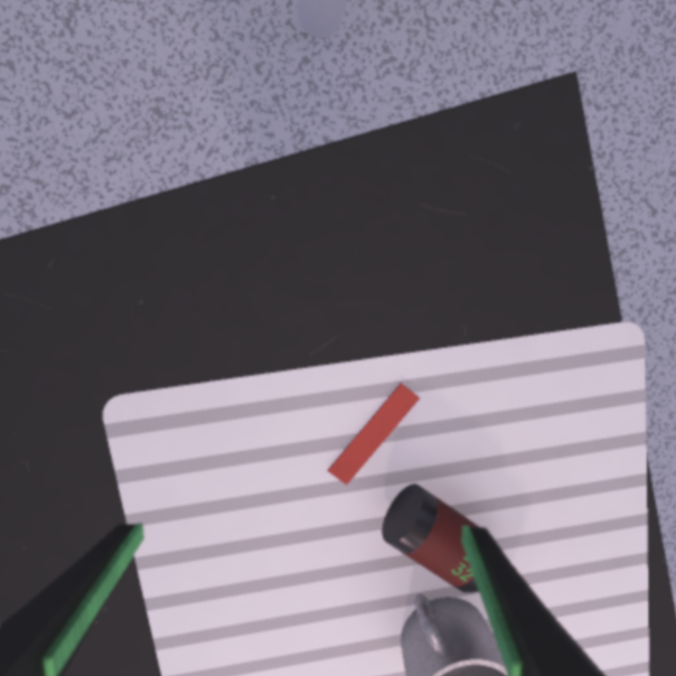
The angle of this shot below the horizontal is 77 deg.
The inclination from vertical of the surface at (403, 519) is 0 deg.
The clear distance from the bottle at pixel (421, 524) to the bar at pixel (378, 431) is 41mm.
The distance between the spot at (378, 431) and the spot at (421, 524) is 78mm.
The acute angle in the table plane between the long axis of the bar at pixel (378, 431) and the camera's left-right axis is 51 deg.
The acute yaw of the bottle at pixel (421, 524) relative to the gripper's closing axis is 37 deg.
